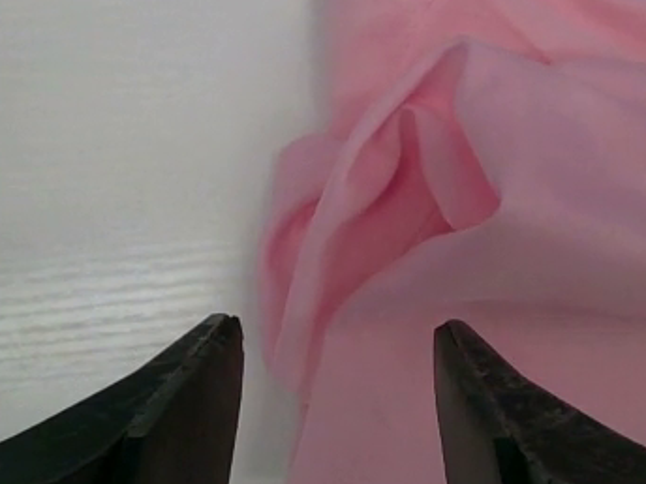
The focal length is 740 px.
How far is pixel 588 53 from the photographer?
9.29 inches

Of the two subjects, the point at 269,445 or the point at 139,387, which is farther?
the point at 269,445

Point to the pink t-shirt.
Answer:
(607,167)

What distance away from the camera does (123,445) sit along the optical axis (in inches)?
3.33

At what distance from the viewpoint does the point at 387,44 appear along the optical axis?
0.226 meters

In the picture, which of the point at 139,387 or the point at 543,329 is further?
the point at 543,329

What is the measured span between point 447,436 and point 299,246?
0.356 ft

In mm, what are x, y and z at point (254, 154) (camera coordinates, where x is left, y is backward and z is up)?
(22, -241, 28)

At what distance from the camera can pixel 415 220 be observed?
0.709 ft

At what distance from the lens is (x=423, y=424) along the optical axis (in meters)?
0.222

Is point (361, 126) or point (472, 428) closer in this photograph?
point (472, 428)

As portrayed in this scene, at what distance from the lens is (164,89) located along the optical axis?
241mm

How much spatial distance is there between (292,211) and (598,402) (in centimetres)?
11.2

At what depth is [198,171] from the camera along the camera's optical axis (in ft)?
0.789

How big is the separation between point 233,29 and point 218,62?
12mm

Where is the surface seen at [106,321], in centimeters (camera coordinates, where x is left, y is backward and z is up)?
(6.9, -23.7, -2.5)

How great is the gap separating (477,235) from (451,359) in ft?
0.218

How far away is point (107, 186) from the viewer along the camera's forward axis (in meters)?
0.239
